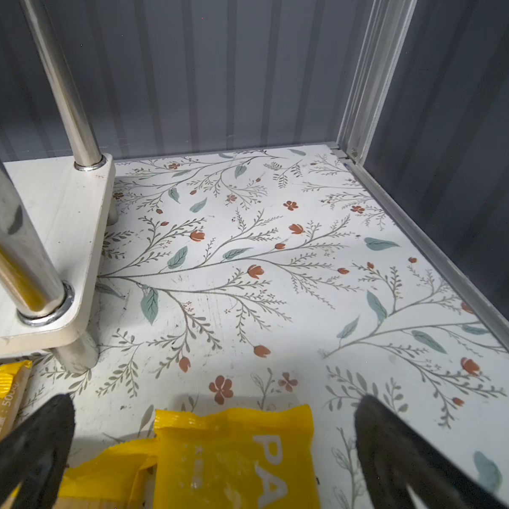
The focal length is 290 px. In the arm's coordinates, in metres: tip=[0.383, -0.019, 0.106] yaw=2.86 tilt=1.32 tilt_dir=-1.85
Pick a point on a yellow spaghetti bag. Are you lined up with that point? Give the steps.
Yellow spaghetti bag: pixel (236, 457)
Going straight down, the gripper lands at: (212, 473)
Offset right in the picture ≈ 0.012 m
Offset up in the picture ≈ 0.006 m
Picture right, in the arm's axes = (cos(yaw), sin(yaw)) = (cos(2.86), sin(2.86)) = (-0.961, 0.278)
Picture up, in the arm's axes = (-sin(yaw), cos(yaw)) = (-0.278, -0.961)
Move = offset right · picture right + offset up · picture up = 0.012 · (-0.961, 0.278) + 0.006 · (-0.278, -0.961) = (-0.013, -0.002) m
New position = tip + move = (0.383, -0.019) + (-0.013, -0.002) = (0.370, -0.021) m
Distance to move = √((-0.013)² + (-0.002)²) = 0.013 m
Lined up (within 0.02 m)? 0.013 < 0.02, so yes
